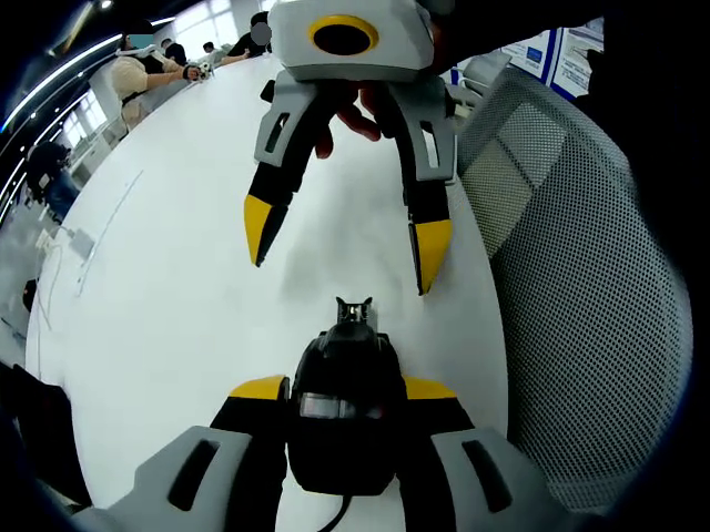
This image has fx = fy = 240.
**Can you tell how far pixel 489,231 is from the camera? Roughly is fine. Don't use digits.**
twenty-three centimetres

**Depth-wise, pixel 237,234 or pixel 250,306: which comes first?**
pixel 250,306

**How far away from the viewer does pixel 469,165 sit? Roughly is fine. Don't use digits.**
twenty-six centimetres

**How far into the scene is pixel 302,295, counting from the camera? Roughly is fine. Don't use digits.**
nineteen centimetres

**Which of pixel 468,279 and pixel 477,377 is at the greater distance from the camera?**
pixel 468,279

